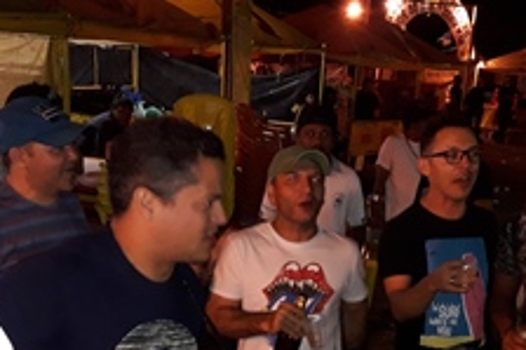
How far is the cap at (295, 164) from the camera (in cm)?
279.0
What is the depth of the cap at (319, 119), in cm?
385.0
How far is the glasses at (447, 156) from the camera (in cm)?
262.0
